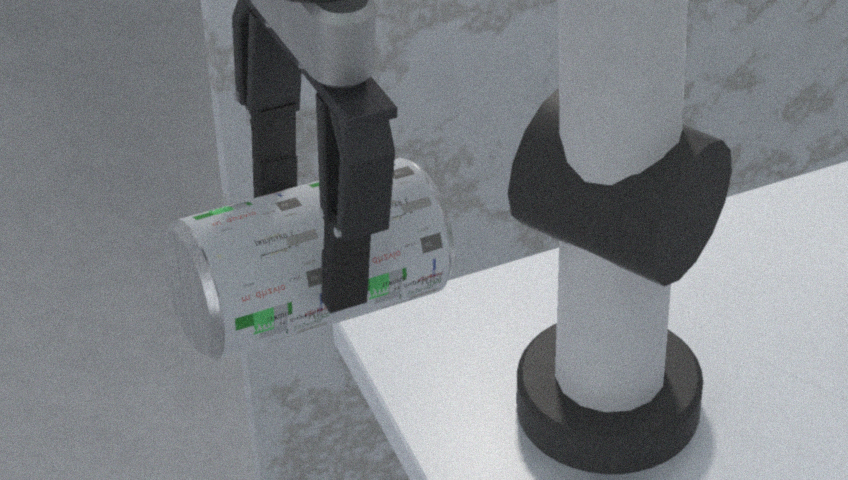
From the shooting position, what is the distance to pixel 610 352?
1.271 m

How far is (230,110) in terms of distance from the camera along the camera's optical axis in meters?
1.558

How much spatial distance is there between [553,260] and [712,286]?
11.5cm

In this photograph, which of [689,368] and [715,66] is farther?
[715,66]

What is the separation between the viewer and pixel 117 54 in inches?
122.35

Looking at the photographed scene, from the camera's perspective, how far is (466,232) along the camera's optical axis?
1739 mm

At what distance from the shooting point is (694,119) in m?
1.763

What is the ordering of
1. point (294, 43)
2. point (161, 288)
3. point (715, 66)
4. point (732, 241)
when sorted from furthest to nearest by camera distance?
point (161, 288) → point (715, 66) → point (732, 241) → point (294, 43)

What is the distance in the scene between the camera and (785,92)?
178.6 cm

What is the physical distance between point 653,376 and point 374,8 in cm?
53.0

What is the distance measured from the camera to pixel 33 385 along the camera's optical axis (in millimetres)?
2584

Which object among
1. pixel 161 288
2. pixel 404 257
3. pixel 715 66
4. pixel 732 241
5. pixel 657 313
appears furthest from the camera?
pixel 161 288

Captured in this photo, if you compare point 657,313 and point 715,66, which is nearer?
point 657,313

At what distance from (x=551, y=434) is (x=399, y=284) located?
1.281 ft

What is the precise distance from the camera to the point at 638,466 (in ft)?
4.284

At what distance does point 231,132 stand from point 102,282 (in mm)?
1196

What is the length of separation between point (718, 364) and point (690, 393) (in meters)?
0.075

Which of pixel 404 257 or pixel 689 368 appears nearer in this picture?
pixel 404 257

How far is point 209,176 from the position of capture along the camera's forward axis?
2.886 metres

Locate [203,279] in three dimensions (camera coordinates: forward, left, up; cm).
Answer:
(90.0, 9.7, -1.7)

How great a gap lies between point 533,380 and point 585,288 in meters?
0.109

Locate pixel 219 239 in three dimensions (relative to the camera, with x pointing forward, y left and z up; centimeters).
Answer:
(90.7, 9.1, 0.0)

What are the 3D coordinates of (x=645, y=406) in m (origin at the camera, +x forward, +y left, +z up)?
(1.310, -0.142, -0.106)
